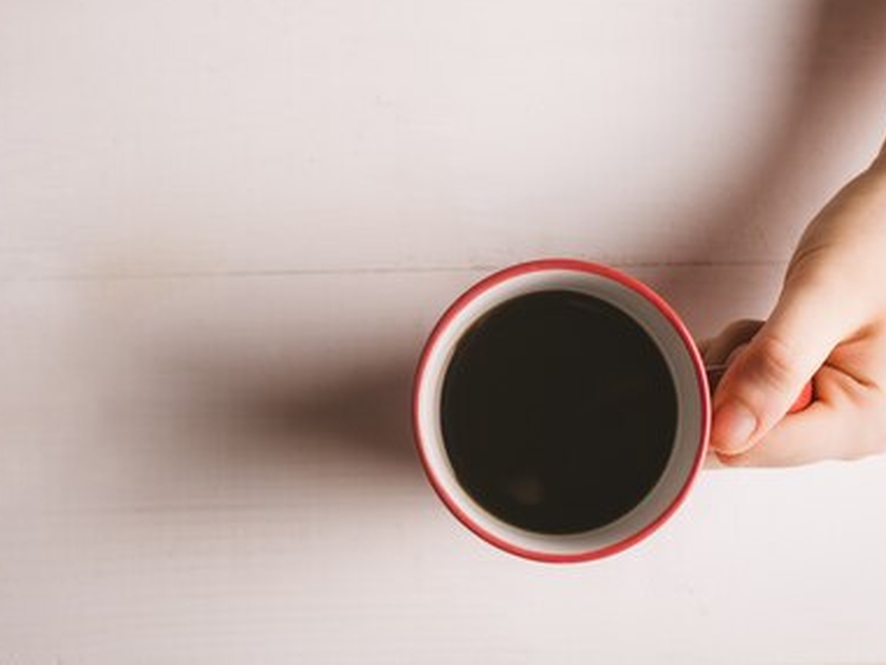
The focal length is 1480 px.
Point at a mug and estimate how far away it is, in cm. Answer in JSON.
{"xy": [673, 361], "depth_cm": 42.0}
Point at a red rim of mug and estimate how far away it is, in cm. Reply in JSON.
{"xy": [694, 366], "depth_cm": 40.8}
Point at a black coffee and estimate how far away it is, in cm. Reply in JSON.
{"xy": [556, 412], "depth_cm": 44.0}
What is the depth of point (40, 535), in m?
0.493
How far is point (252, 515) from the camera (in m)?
0.494
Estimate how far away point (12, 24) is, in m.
0.499
